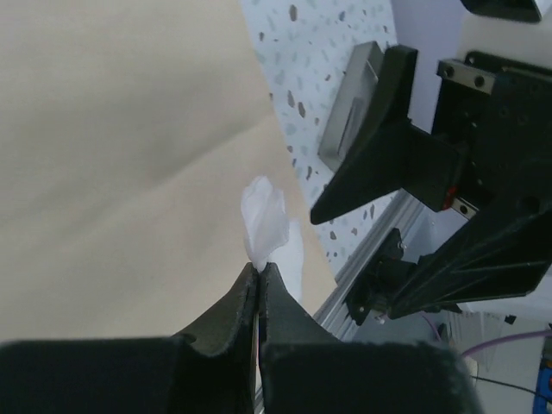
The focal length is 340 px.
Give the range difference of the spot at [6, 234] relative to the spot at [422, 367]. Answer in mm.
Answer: Around 181 millimetres deeper.
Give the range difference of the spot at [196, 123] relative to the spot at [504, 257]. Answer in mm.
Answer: Around 144 millimetres deeper.
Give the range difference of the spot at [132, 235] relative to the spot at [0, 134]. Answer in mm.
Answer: Around 67 millimetres deeper.
